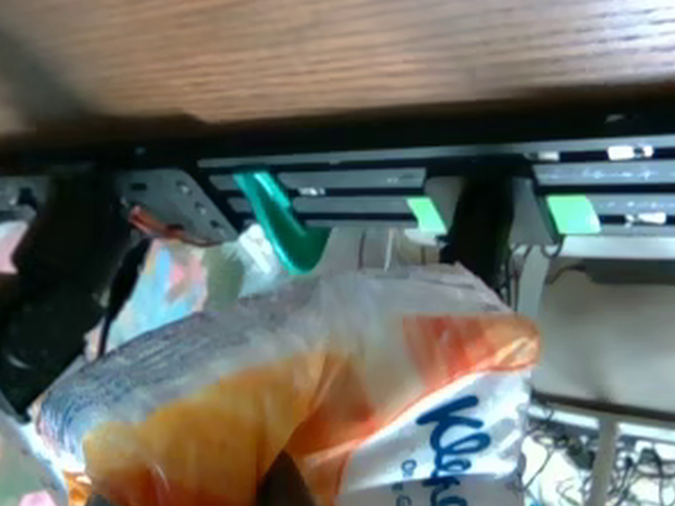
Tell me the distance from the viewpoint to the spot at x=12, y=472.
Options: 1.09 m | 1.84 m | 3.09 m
1.09 m
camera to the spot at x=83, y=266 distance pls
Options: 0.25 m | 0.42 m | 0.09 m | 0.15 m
0.42 m
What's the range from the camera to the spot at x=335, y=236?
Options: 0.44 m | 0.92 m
0.44 m
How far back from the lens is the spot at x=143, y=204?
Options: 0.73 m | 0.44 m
0.44 m
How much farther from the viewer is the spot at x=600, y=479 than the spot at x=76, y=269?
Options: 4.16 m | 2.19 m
2.19 m
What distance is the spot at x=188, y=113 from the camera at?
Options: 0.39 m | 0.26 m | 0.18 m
0.39 m
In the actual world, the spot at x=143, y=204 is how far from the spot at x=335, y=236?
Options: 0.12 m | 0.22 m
0.12 m
